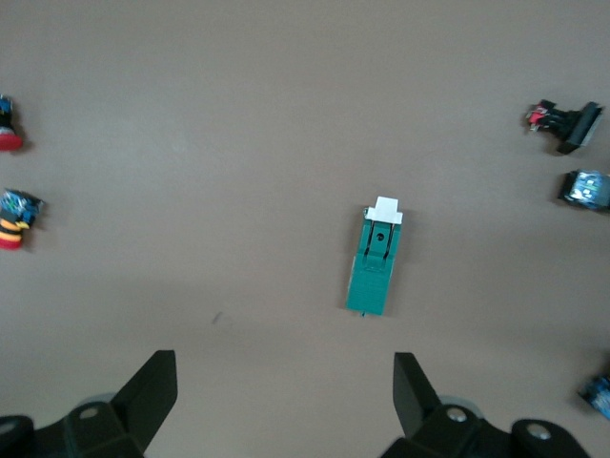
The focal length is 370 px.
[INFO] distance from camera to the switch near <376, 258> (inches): 16.4
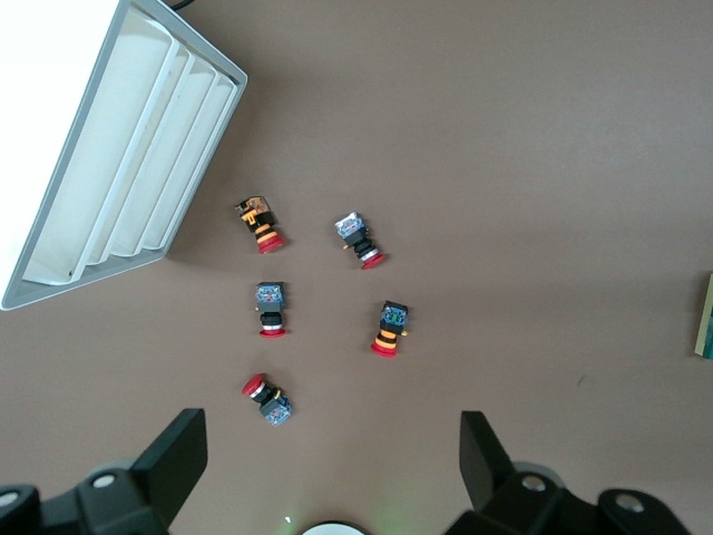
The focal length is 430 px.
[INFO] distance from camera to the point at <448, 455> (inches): 26.8
